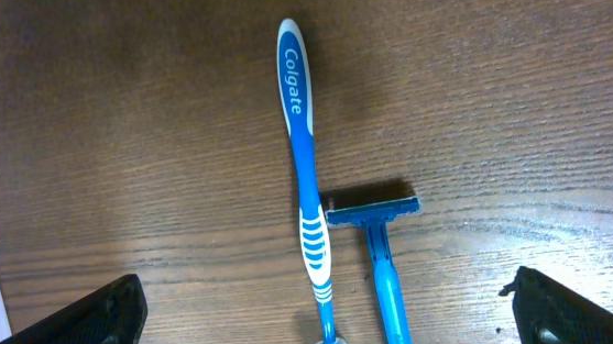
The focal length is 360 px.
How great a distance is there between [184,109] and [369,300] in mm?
129

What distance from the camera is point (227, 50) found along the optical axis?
0.518 feet

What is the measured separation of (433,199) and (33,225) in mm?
215

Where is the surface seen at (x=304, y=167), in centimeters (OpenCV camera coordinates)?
(-0.1, -0.2, 15.5)

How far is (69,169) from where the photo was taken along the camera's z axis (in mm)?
189

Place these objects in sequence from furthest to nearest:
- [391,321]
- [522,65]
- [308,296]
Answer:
[308,296]
[391,321]
[522,65]

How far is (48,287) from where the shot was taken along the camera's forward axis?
0.212 m

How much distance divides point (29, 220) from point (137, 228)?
0.067m

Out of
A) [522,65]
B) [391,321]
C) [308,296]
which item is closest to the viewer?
[522,65]

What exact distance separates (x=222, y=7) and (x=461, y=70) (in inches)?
4.13

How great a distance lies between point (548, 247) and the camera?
0.156 m

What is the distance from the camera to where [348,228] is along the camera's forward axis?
0.170 m

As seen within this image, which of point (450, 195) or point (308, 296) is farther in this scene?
point (308, 296)

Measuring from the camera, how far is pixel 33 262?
20.9 centimetres

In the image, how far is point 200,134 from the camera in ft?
0.560

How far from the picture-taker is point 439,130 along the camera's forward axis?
151 mm

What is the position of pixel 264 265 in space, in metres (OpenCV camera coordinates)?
(-0.021, 0.047, 0.183)

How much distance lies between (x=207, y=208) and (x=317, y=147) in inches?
2.54

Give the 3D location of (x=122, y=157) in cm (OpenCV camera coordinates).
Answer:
(-9.3, -0.7, 18.1)

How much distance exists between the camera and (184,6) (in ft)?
0.513

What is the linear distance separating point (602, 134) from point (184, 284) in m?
0.208

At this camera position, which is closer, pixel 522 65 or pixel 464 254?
pixel 522 65
